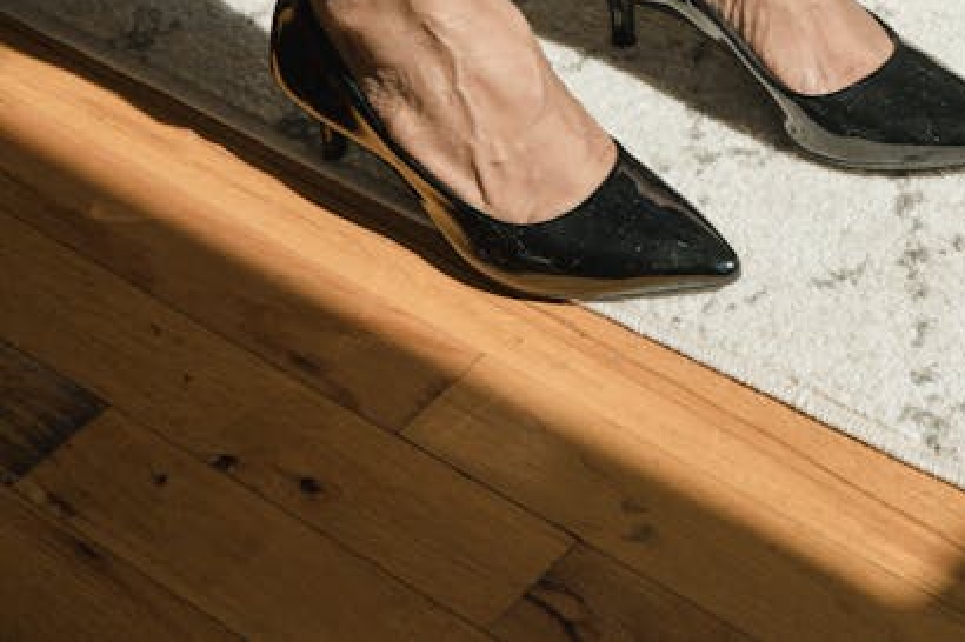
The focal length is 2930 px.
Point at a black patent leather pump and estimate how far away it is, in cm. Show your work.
Pixel: (511, 252)
Edges: (271, 64), (719, 285)
Size in pixels = √((719 - 271)² + (285 - 64)²) = 500 px
True size ≈ 21.3 cm
Depth = focal length × true size / size in pixels = 2930 × 21.3 / 500 = 124.8 cm
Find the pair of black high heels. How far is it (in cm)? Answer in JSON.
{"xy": [639, 196], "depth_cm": 125.9}
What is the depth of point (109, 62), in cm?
138.6
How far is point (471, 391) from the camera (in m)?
1.227
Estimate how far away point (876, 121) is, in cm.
128.9
